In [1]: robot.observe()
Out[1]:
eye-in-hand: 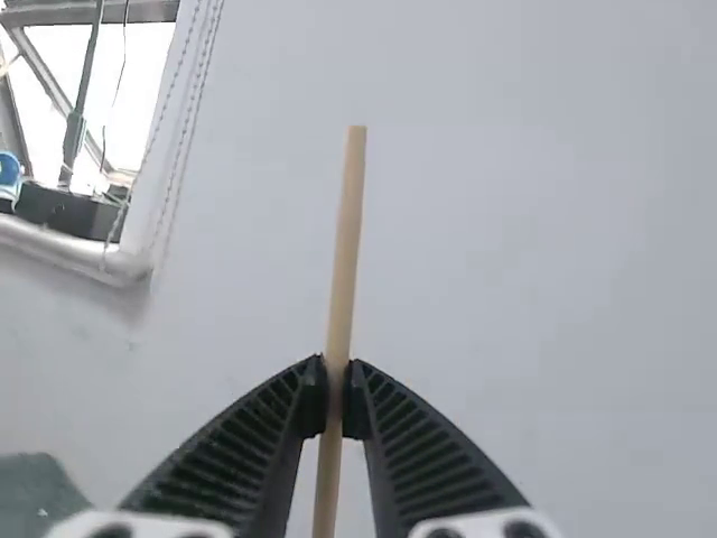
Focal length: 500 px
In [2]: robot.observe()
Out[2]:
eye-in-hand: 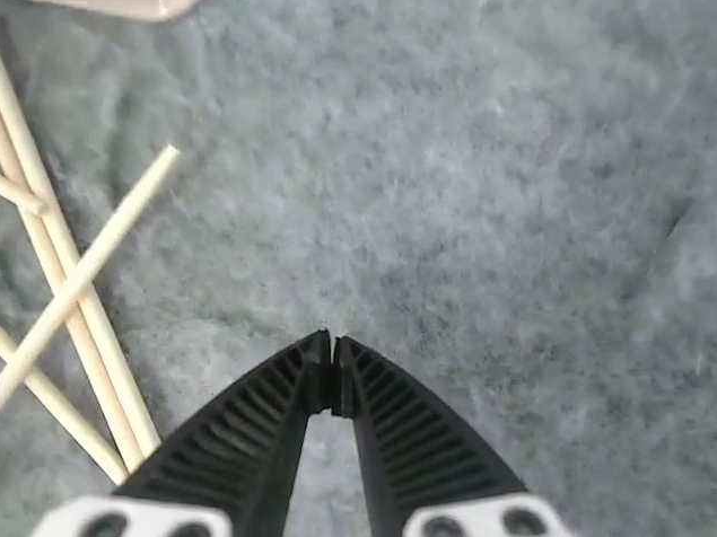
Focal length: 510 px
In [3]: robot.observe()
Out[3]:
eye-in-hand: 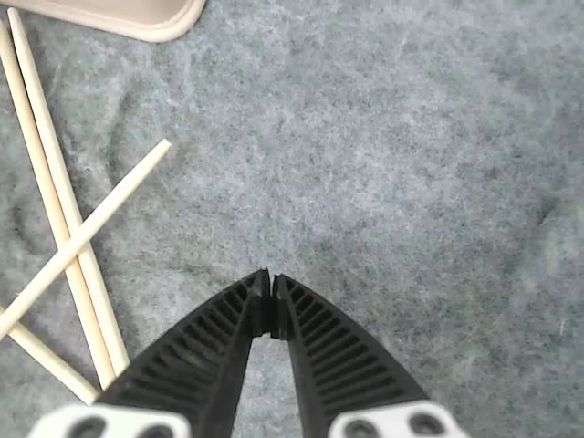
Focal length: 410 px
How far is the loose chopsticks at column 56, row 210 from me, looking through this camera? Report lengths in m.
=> Around 0.160 m
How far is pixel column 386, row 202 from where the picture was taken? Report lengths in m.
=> Around 0.152 m
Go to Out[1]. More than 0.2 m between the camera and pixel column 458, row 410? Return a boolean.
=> True
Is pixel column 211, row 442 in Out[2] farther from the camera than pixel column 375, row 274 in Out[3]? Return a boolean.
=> False
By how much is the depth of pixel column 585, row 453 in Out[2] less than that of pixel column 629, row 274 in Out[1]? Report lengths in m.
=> 0.206 m
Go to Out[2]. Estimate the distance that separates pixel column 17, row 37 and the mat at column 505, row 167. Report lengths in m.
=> Around 0.166 m
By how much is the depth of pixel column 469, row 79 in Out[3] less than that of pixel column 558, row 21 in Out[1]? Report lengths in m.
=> 0.206 m
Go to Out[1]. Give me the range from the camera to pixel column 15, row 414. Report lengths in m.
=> Around 0.531 m
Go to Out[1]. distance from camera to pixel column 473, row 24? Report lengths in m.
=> Around 0.378 m
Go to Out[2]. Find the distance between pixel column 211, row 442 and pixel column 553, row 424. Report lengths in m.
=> Around 0.091 m
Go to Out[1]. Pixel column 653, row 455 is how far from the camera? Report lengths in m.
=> Around 0.335 m
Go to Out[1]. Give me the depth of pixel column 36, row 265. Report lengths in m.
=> Around 0.521 m
